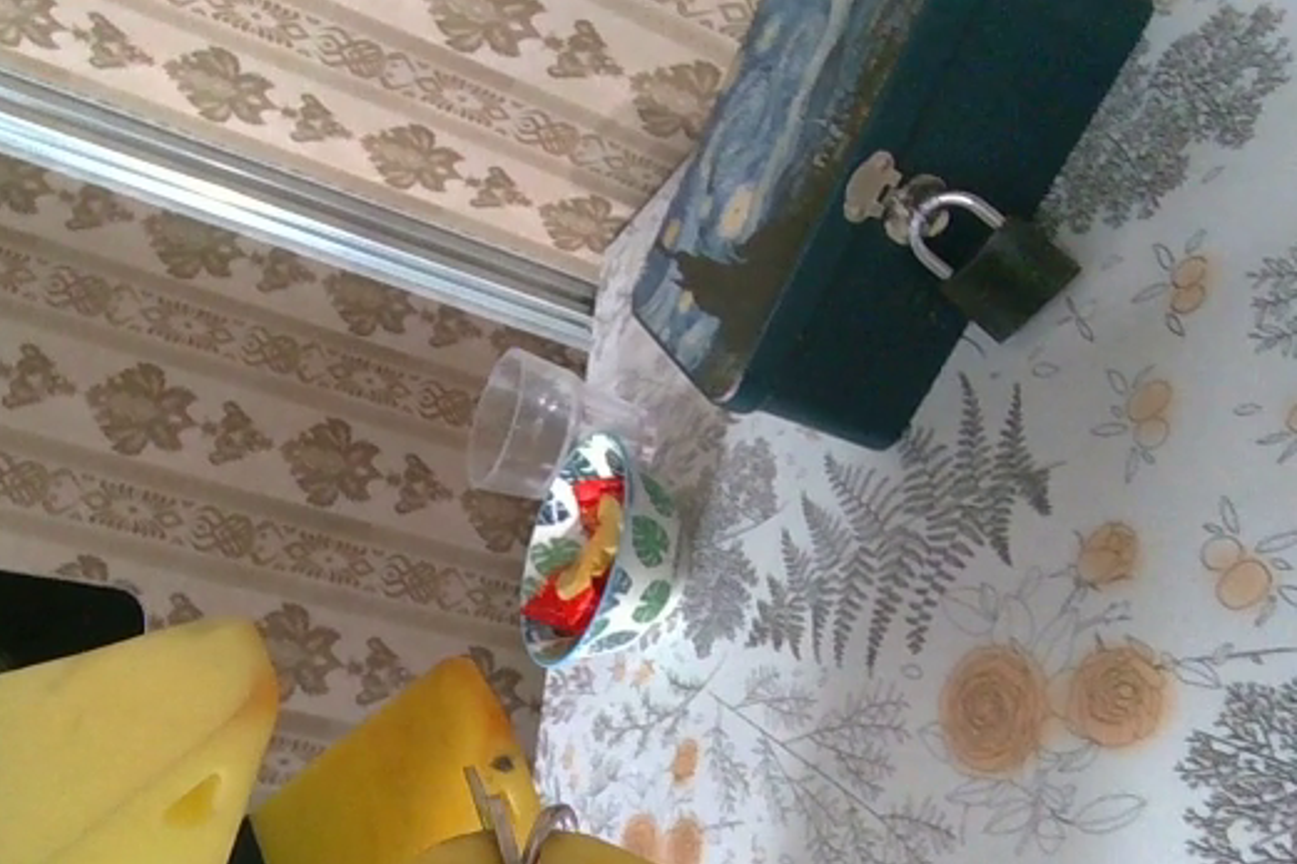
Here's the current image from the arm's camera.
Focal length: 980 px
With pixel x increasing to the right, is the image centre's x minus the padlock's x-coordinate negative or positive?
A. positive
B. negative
B
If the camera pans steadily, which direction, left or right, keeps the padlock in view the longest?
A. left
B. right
B
